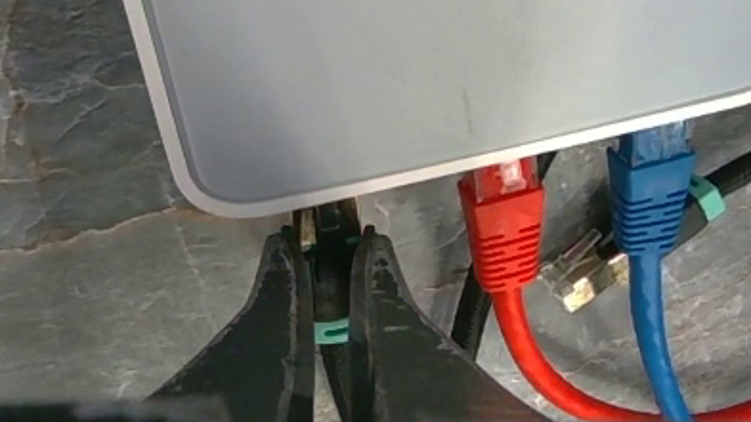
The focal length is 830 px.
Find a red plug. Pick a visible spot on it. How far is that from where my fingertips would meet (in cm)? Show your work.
Where the fingertips would meet: at (338, 251), depth ~ 14.9 cm
Red plug: at (501, 191), depth ~ 14.2 cm
Forward = object depth - fingertip depth = 14.2 - 14.9 = -0.7 cm
Right of the fingertips ~ 2.8 cm
Down from the fingertips ~ -1.1 cm
Distance = sqrt(forward**2 + right**2 + down**2) = sqrt((-0.7)**2 + 2.8**2 + (-1.1)**2) = 3.1 cm
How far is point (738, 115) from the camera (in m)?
0.194
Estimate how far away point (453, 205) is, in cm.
17.7
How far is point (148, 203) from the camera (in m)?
0.155
